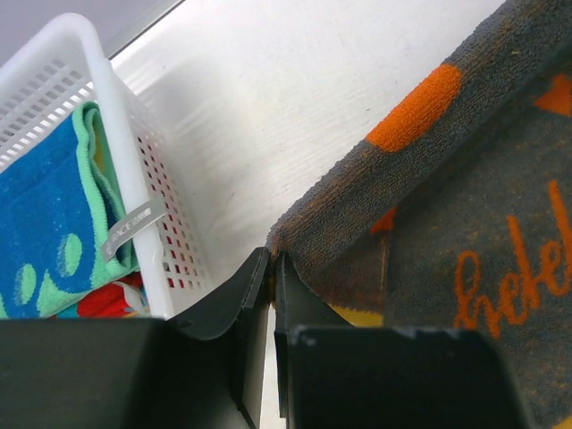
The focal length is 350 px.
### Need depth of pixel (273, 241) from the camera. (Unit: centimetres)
It's about 14.0 centimetres away.

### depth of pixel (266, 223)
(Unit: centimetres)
Approximately 27.8 centimetres.

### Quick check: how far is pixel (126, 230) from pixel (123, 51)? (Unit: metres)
0.280 metres or so.

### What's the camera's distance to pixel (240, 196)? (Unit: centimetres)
Somewhere near 29.1 centimetres.

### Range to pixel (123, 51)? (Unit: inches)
I'd say 14.9 inches.

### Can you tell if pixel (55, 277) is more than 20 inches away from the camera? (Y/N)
N

